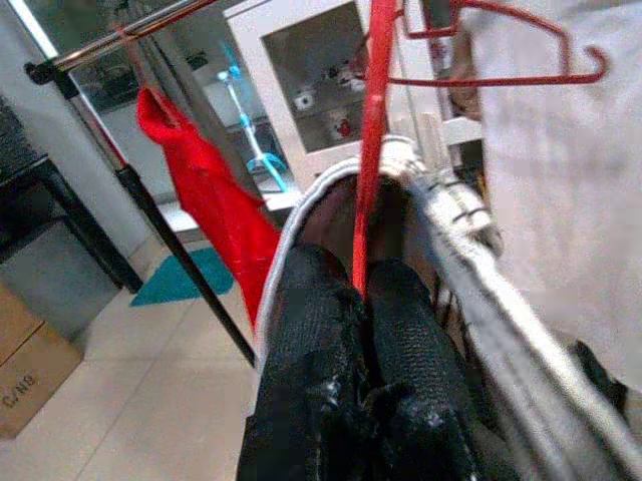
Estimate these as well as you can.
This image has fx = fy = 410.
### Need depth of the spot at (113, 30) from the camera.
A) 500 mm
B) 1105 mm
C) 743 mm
A)

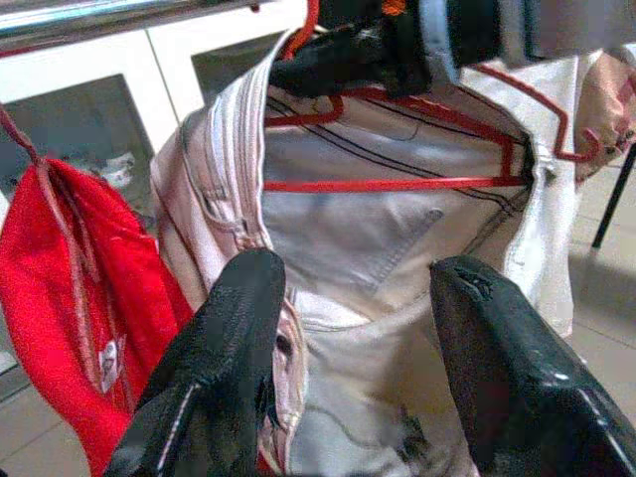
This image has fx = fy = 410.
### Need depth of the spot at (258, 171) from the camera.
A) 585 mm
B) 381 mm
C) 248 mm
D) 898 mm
C)

